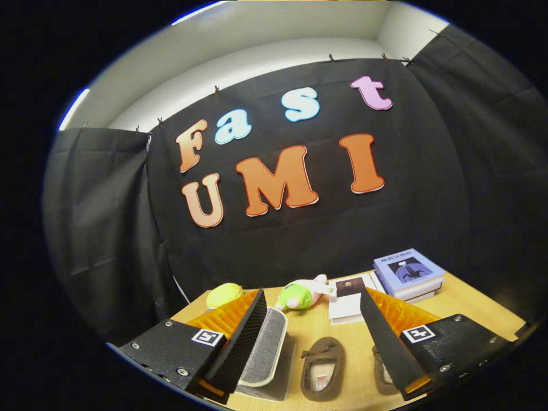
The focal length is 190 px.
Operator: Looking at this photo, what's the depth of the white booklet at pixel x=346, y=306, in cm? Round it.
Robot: About 44 centimetres.
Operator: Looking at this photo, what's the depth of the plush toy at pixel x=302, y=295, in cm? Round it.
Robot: About 52 centimetres.
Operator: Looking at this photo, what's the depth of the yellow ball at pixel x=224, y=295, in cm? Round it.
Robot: About 64 centimetres.
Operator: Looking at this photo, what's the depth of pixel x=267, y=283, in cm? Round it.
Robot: About 90 centimetres.
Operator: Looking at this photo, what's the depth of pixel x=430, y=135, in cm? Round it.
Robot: About 62 centimetres.
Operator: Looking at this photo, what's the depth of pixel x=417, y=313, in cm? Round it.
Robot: About 7 centimetres.
